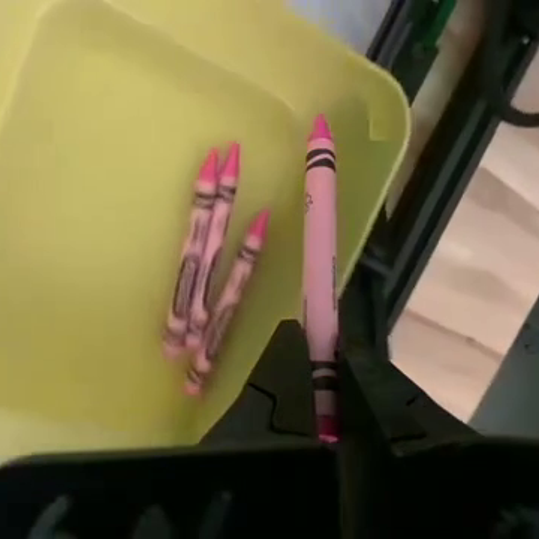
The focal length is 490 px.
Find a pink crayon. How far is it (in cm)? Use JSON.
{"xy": [232, 163], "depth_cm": 19.9}
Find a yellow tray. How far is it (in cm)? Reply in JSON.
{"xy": [9, 367], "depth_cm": 19.7}
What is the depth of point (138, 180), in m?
0.196
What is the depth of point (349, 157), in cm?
18.3
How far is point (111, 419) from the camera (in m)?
0.218
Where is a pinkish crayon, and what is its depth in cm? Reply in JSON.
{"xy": [178, 312], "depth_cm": 20.7}
